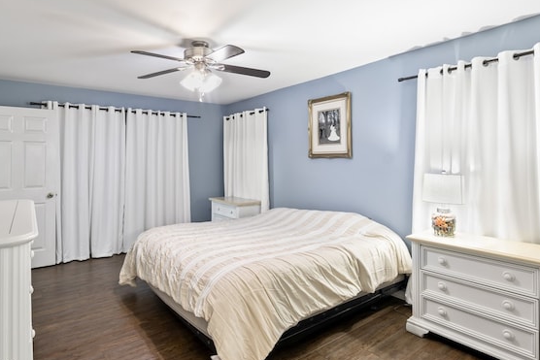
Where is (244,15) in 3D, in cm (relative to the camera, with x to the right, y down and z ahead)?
(-18, -116, 216)

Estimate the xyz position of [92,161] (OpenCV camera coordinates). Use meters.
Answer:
(-2.51, -0.26, 4.34)

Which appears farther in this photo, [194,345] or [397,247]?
[397,247]

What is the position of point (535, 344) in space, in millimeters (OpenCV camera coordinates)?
(1618, 1005, 2010)

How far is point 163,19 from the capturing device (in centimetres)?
219

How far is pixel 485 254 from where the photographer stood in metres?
2.18

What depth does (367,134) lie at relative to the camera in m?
3.45

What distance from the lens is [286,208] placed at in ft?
14.0

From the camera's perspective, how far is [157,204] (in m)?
4.86

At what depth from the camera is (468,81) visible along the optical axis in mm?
2618

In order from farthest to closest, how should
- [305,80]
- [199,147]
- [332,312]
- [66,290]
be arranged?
[199,147]
[305,80]
[66,290]
[332,312]

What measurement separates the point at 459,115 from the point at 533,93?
0.49 metres

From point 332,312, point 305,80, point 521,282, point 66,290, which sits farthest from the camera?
point 305,80

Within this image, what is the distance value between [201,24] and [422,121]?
206 cm

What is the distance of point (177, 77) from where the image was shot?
3783 millimetres

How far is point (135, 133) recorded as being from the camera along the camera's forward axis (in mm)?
4659

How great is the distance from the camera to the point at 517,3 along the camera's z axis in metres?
2.09

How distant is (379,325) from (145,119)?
161 inches

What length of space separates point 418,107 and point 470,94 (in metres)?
0.41

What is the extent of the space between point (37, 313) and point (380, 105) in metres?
3.84

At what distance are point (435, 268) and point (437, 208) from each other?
55 centimetres

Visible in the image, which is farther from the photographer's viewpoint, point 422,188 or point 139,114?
point 139,114

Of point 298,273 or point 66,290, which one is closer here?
point 298,273
